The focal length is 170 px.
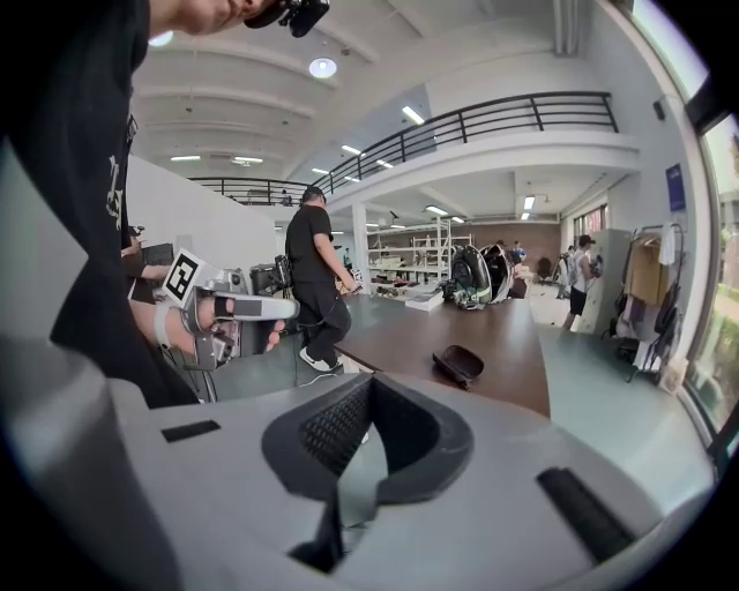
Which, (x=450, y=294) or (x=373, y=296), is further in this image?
(x=373, y=296)

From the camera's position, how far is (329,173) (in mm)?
4670

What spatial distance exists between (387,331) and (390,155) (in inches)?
166.81

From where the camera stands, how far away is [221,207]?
250.6 centimetres

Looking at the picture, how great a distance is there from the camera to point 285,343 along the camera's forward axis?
2.318m

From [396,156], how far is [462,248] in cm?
356.4

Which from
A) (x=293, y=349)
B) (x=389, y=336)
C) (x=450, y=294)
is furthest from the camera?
(x=293, y=349)

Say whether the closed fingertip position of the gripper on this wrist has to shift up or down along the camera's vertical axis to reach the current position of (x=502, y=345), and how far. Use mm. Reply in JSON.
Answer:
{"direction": "down", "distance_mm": 190}

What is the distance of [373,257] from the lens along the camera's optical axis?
4.807 m

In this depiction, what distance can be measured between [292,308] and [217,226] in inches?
148.05

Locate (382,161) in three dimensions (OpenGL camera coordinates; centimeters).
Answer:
(25.4, 315.8, -370.1)

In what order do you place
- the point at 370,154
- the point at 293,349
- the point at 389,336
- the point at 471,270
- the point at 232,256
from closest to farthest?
the point at 389,336 < the point at 471,270 < the point at 293,349 < the point at 232,256 < the point at 370,154

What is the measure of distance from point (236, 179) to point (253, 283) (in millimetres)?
3595

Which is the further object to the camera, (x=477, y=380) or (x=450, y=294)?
(x=450, y=294)

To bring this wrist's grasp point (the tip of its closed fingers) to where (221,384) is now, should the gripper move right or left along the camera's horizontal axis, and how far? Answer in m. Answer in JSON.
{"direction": "left", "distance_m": 1.607}

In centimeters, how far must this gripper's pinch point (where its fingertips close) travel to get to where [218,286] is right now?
22.6

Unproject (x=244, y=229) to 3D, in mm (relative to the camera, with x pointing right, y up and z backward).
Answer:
(-2600, 1226, -2959)

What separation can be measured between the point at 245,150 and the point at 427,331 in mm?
7906

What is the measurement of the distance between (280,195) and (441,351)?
21.489 feet

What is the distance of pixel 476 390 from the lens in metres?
0.433

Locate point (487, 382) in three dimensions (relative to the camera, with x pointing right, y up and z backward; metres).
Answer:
(0.366, -0.296, -0.454)

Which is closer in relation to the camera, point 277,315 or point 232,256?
point 277,315

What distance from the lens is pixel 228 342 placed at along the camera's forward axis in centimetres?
19.0

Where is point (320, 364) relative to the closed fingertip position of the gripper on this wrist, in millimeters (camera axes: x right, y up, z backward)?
(-578, -790, -1720)

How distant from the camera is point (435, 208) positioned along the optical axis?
4.675 m

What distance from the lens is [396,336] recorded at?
0.807 metres

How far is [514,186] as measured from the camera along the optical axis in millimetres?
2960
